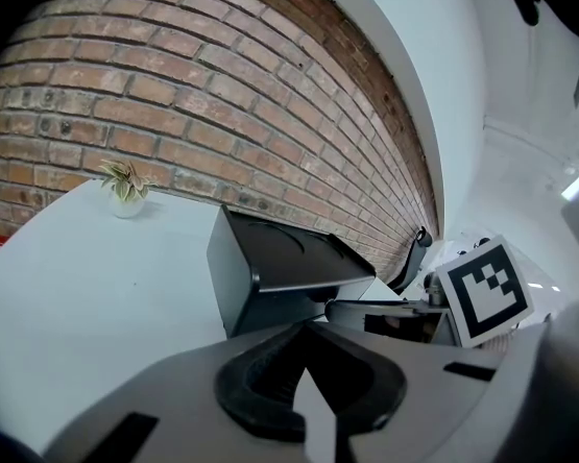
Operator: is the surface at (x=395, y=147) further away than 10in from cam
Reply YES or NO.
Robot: YES
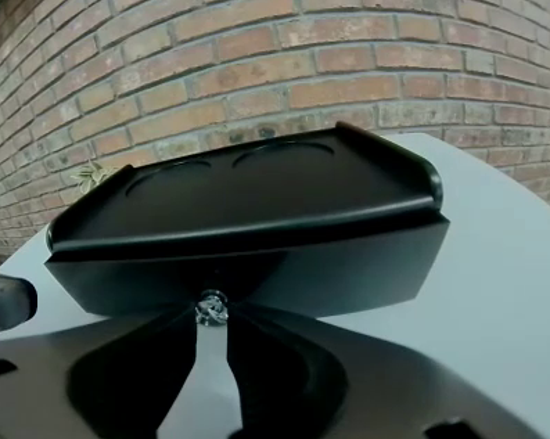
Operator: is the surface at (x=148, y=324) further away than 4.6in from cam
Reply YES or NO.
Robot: NO
